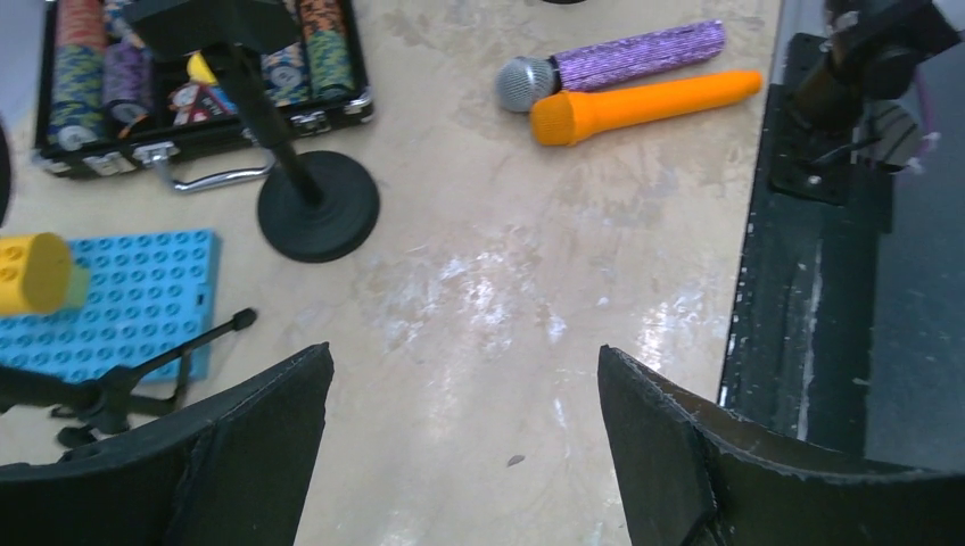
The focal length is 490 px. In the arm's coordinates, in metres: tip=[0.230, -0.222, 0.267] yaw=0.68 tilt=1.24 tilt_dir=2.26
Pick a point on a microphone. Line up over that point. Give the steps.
Microphone: pixel (584, 68)
Spot straight below the gripper: (484, 433)
Gap right in the image ≈ 0.094 m
Gap up in the image ≈ 0.324 m
Image right, in the arm's axes = (cos(yaw), sin(yaw)) = (cos(0.68), sin(0.68)) = (0.778, 0.629)
Image up, in the arm's axes = (-sin(yaw), cos(yaw)) = (-0.629, 0.778)
Move = gap right * image right + gap up * image up = 0.094 * (0.778, 0.629) + 0.324 * (-0.629, 0.778) = (-0.131, 0.311) m
Target = tip + move = (0.230, -0.222) + (-0.131, 0.311) = (0.099, 0.089) m
Distance to move = sqrt((-0.131)^2 + 0.311^2) = 0.337 m
Lined up already (within 0.02 m)? 0.337 >= 0.02, so no
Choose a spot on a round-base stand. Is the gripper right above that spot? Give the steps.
Round-base stand: pixel (313, 232)
Spot straight below the gripper: (484, 433)
Gap right in the image ≈ -0.149 m
Gap up in the image ≈ 0.164 m
Image right, in the arm's axes = (cos(yaw), sin(yaw)) = (cos(0.68), sin(0.68)) = (0.778, 0.629)
Image up, in the arm's axes = (-sin(yaw), cos(yaw)) = (-0.629, 0.778)
Move = gap right * image right + gap up * image up = -0.149 * (0.778, 0.629) + 0.164 * (-0.629, 0.778) = (-0.219, 0.034) m
Target = tip + move = (0.230, -0.222) + (-0.219, 0.034) = (0.011, -0.188) m
Distance to move = sqrt((-0.219)^2 + 0.034^2) = 0.222 m
Lined up (within 0.02 m)? 0.222 >= 0.02, so no
